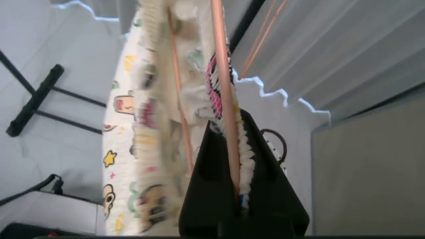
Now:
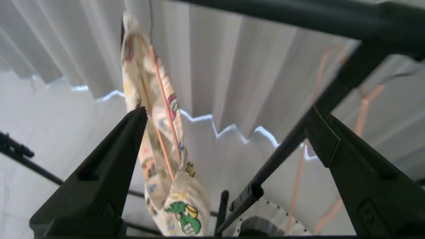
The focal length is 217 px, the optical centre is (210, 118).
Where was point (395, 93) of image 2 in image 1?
[341, 33]
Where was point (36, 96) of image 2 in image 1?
out of view
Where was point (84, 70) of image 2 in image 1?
out of view
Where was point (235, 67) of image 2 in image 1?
out of view
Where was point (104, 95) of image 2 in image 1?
[62, 2]
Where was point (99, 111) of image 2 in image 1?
[57, 18]
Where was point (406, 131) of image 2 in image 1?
[342, 73]
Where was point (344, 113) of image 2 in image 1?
[299, 49]
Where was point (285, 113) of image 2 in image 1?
[250, 45]
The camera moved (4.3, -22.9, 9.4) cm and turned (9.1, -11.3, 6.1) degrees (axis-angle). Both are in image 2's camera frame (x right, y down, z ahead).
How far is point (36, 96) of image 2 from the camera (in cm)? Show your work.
In image 1: out of view, so can't triangulate
Depth by eye: about 137.5 cm
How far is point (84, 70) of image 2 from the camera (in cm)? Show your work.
In image 1: out of view, so can't triangulate
Depth by eye: about 122.5 cm
